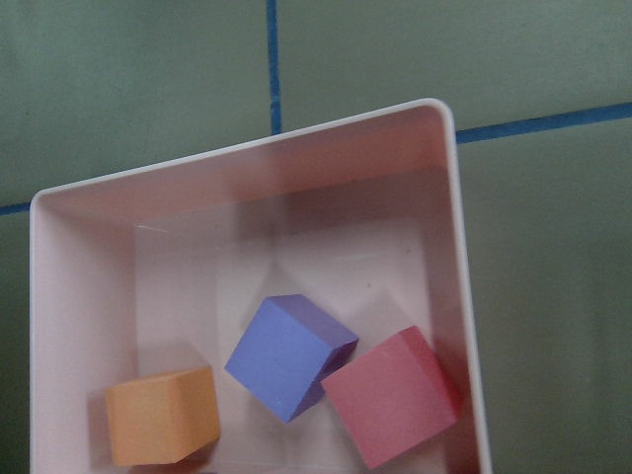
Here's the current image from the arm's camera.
please estimate depth for point (584, 68)
A: 315 mm
B: 632 mm
A

Compute the norm of the vector from point (2, 310) to point (491, 137).
A: 543 mm
B: 290 mm
A

Can you tell me which is farther away, point (518, 62) or point (31, 164)?
A: point (518, 62)
B: point (31, 164)
B

What distance separates point (491, 137) from the camera?
A: 334 mm
B: 1018 mm
C: 583 mm
D: 1778 mm
A

What distance separates point (352, 318) from the camera?
A: 358 mm
B: 231 mm
A

Is point (380, 71) located more distant from the camera compared to point (2, 310)?
A: Yes
B: No
B

Measure point (380, 71) to point (31, 164), straight line.
A: 408 mm
B: 772 mm
A

